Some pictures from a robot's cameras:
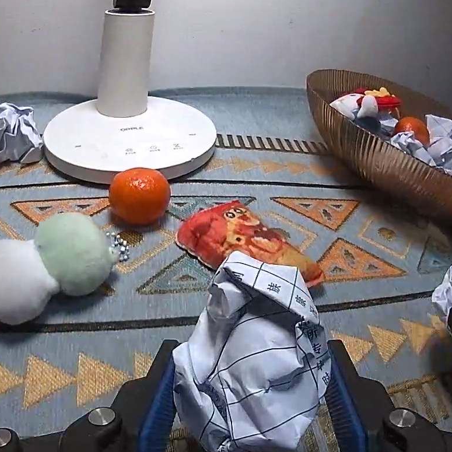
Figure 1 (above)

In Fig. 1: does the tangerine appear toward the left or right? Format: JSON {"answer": "left"}
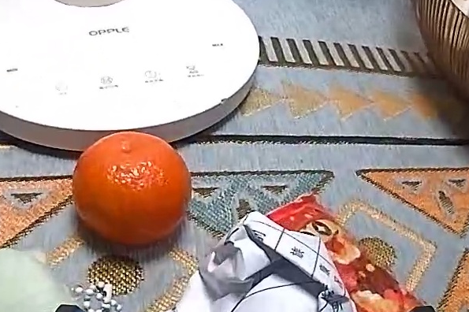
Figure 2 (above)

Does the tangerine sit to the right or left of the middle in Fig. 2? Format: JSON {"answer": "left"}
